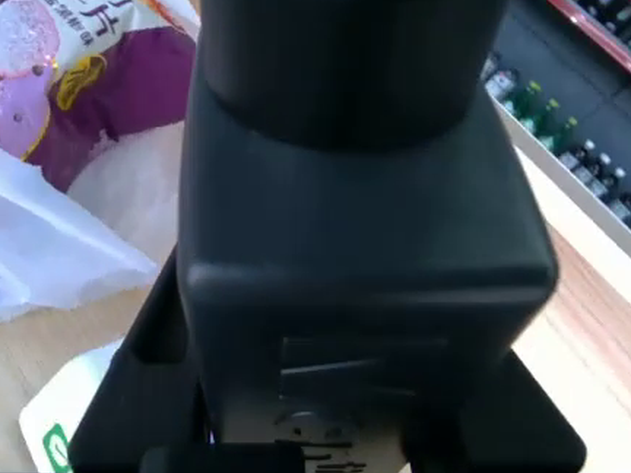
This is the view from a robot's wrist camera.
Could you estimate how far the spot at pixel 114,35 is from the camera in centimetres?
22.6
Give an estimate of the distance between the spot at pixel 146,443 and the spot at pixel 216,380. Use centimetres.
1.8
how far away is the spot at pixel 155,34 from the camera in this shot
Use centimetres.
25.0
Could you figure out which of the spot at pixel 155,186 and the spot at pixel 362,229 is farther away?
spot at pixel 155,186
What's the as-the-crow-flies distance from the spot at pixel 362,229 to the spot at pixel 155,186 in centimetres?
25.9
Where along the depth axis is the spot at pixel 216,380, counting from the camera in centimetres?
6.2
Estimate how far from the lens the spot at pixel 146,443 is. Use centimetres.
6.8
